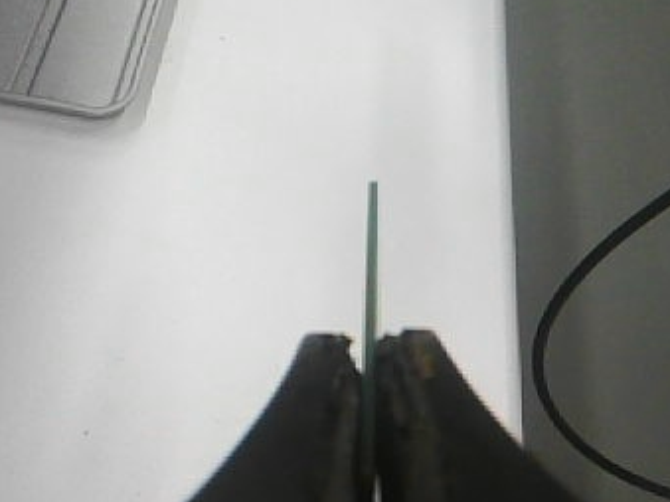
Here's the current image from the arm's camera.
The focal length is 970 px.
### Estimate the camera's range to the point at (617, 133).
55.7 inches

### From this vantage point, how far off is the point at (637, 437)?
45.8 inches

### Which is nearest the camera out of the point at (637, 12) and the point at (461, 145)?
The point at (461, 145)

### Measure the straight-line distance from the point at (159, 257) to the point at (190, 445).
3.3 inches

### From the camera, how far is the point at (159, 257)?
16.1 inches

### Find the depth of the point at (400, 481).
3.9 inches

